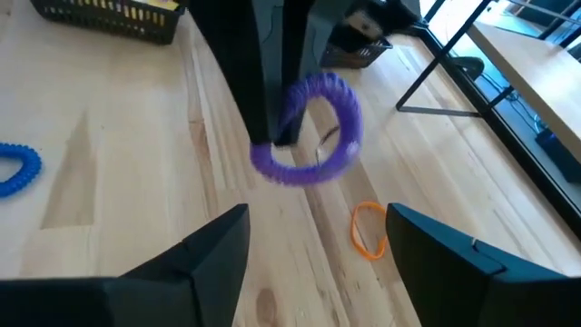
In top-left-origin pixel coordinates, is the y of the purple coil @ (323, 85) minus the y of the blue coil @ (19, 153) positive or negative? negative
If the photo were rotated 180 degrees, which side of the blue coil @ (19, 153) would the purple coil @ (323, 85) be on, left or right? left
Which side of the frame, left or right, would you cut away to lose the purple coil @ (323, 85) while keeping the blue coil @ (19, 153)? right
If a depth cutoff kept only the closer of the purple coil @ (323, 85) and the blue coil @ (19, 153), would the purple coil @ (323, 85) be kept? yes
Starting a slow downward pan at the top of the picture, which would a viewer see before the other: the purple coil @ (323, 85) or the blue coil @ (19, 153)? the purple coil
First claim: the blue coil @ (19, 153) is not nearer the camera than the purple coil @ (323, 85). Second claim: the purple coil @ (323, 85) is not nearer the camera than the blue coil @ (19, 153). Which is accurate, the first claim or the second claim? the first claim
